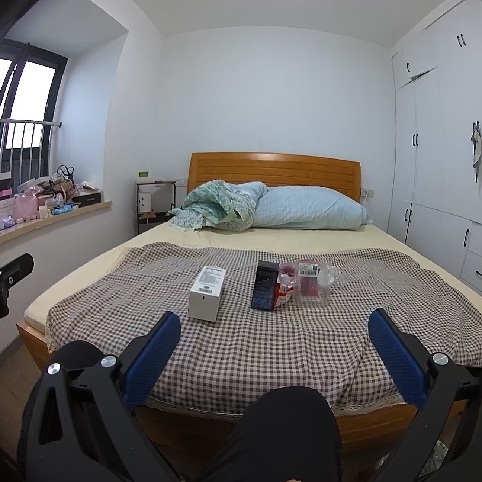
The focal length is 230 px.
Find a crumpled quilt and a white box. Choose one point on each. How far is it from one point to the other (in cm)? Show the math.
Crumpled quilt: at (217, 206), depth: about 141.1 cm
White box: at (206, 288), depth: about 52.0 cm
Gap across the image: about 40.8 cm
Depth gap = 141.1 - 52.0 = 89.1 cm
Total distance = sqrt(gap across the image^2 + depth gap^2) = sqrt(40.8^2 + 89.1^2) = 98.0 cm
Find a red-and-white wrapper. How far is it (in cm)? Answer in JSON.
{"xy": [285, 288], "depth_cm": 64.0}
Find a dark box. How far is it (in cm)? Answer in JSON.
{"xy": [264, 285], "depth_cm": 60.6}
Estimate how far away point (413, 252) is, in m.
1.200
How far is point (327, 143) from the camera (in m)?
2.145
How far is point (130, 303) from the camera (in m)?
0.542
